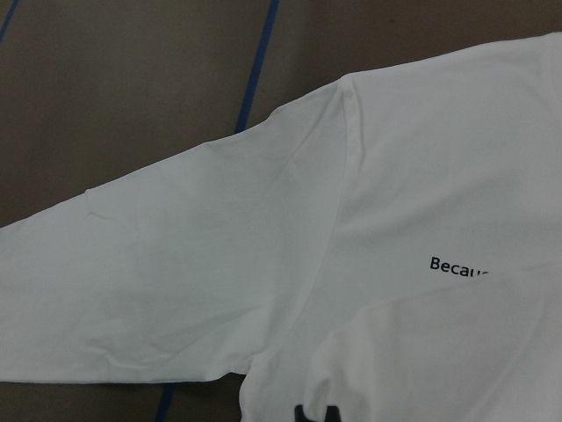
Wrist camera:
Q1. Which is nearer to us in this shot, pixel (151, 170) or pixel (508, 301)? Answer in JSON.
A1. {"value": "pixel (508, 301)"}

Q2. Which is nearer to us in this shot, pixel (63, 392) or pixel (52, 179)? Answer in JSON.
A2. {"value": "pixel (63, 392)"}

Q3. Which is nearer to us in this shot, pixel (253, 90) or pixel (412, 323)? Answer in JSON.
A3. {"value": "pixel (412, 323)"}

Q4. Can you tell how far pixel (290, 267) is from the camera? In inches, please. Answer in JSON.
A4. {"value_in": 12.8}

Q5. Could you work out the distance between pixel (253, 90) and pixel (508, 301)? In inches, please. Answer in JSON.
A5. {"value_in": 10.9}

